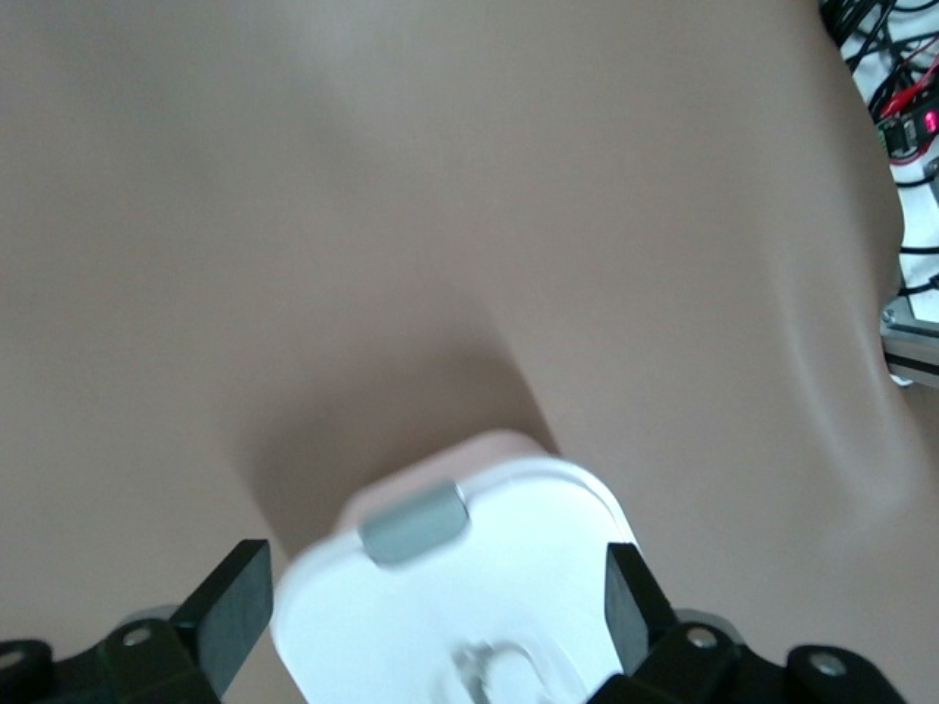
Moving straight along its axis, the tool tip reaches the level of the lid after 17.9 cm.
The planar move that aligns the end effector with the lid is 0.2 cm to the right and 10.2 cm down.
